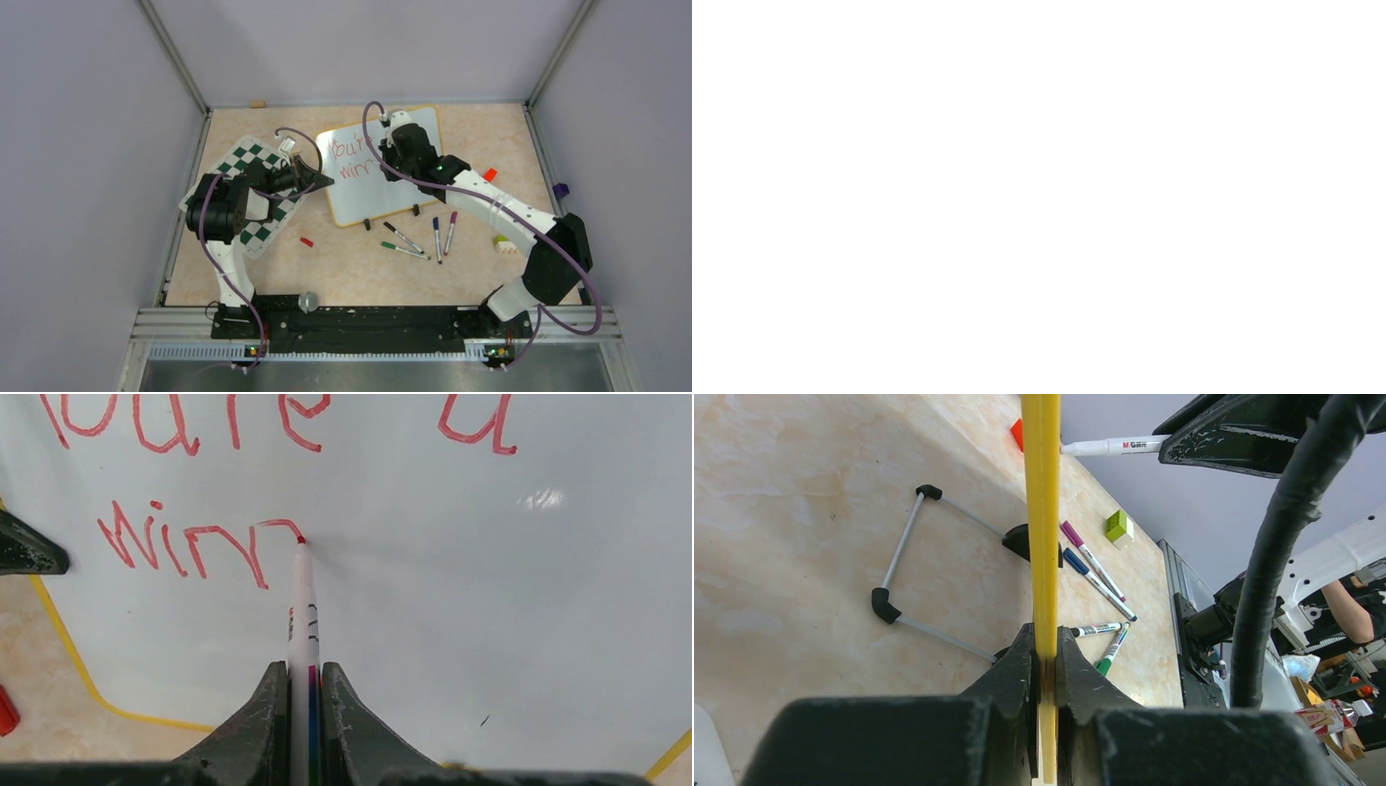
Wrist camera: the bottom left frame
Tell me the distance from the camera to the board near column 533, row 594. About 19.6 centimeters.
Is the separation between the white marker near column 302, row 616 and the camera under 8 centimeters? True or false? False.
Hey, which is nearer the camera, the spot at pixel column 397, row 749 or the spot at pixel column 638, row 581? The spot at pixel column 397, row 749.
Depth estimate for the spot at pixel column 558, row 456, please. About 16.0 centimeters.
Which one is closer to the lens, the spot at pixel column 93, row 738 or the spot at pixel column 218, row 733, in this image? The spot at pixel column 218, row 733.
